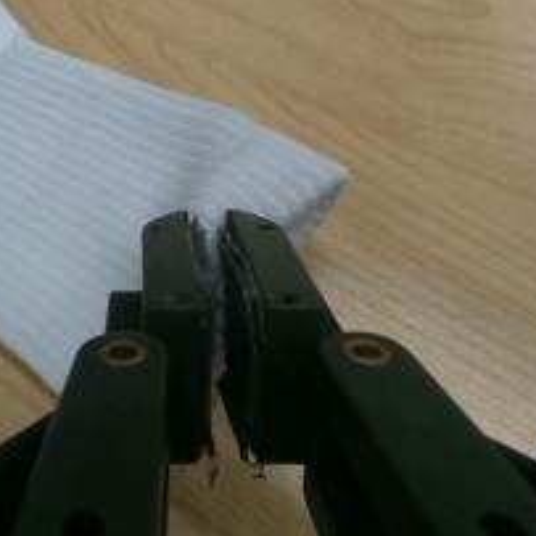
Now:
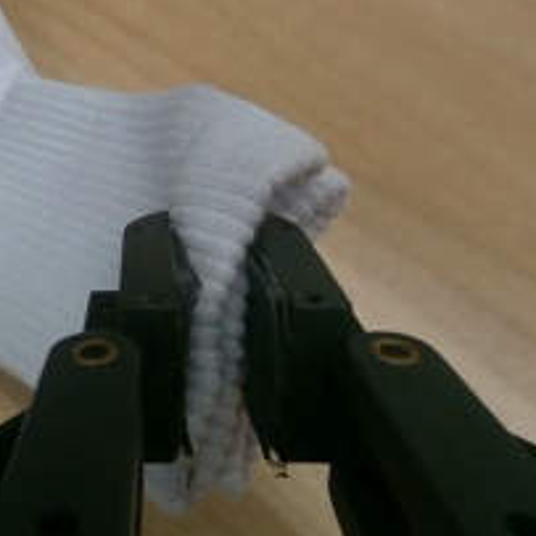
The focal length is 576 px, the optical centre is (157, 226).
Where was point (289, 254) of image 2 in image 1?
on the gripper
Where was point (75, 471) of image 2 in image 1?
on the gripper
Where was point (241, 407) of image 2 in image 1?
on the gripper
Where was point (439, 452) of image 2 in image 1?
on the gripper
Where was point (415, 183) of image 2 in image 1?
hidden
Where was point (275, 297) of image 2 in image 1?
on the gripper
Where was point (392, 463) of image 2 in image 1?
on the gripper
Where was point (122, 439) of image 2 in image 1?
on the gripper
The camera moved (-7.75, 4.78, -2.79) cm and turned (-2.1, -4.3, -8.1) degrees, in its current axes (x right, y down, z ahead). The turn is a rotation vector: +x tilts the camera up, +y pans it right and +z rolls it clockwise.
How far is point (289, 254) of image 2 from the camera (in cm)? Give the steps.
Same point in image 1: it moves with the camera, so can't triangulate
Depth ~ 9.0 cm
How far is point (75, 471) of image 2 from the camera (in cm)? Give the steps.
Same point in image 1: it moves with the camera, so can't triangulate
Depth ~ 5.2 cm
